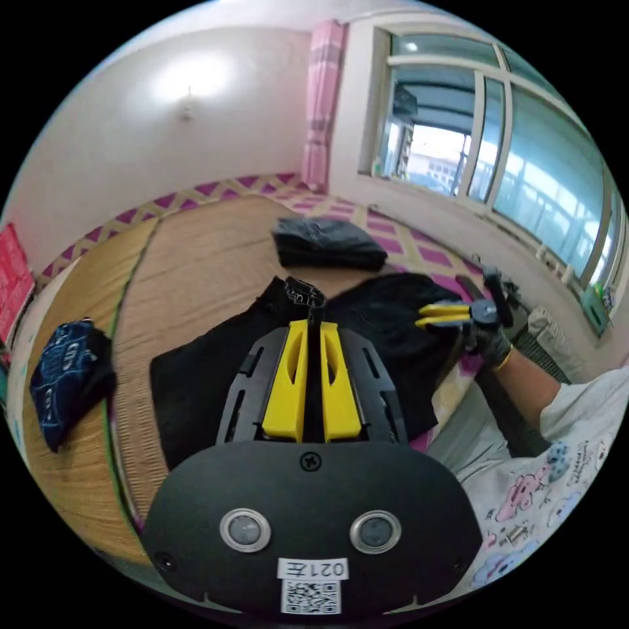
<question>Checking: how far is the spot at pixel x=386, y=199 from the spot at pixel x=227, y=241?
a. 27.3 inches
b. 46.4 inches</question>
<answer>b.</answer>
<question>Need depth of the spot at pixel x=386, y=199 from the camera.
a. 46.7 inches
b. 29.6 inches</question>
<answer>a.</answer>
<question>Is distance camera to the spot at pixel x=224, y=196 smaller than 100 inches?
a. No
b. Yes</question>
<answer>b.</answer>
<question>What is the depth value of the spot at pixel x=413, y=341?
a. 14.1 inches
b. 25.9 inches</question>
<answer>a.</answer>
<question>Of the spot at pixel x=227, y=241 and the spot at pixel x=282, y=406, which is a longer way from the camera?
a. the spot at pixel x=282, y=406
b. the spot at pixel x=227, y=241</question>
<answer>b.</answer>
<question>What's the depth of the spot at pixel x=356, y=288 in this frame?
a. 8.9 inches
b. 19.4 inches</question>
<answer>b.</answer>
